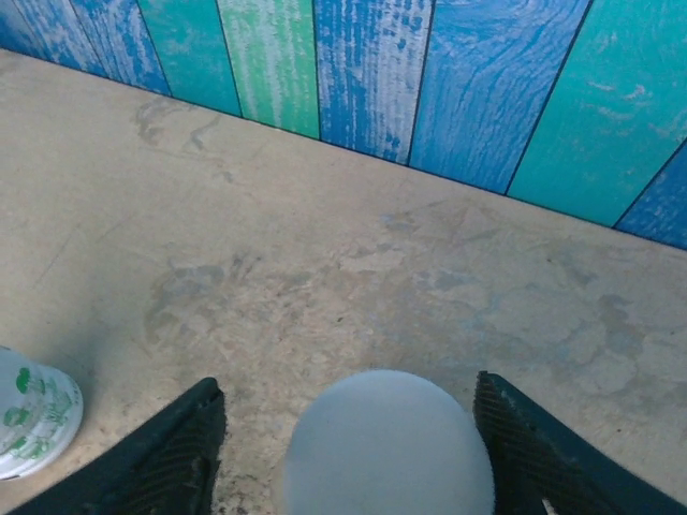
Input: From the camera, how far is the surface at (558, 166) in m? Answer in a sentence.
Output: Looking through the camera, the surface at (558, 166) is about 0.343 meters away.
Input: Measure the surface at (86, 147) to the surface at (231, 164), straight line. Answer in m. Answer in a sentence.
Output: Taking depth into account, the surface at (86, 147) and the surface at (231, 164) are 0.153 meters apart.
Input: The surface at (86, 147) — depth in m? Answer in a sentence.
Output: Seen from the camera, the surface at (86, 147) lies at a depth of 0.415 meters.
